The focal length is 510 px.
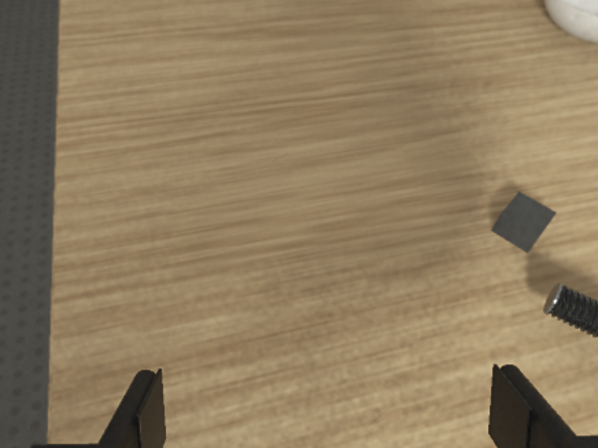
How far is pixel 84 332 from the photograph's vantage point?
227mm

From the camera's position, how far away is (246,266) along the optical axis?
25.4 cm

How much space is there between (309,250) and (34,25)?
1.520 metres

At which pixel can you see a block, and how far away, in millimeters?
(523, 221), 267 millimeters

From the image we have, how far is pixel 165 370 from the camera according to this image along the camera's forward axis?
0.219m

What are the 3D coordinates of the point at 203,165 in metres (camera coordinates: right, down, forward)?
(-0.056, -0.035, 0.296)

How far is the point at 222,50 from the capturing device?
0.371 m

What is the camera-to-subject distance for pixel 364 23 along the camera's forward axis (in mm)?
406

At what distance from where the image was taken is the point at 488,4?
0.439 metres

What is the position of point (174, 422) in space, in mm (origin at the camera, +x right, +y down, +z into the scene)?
(-50, 79, 206)

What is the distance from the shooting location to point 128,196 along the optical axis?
27.7cm

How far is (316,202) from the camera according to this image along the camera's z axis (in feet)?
0.931
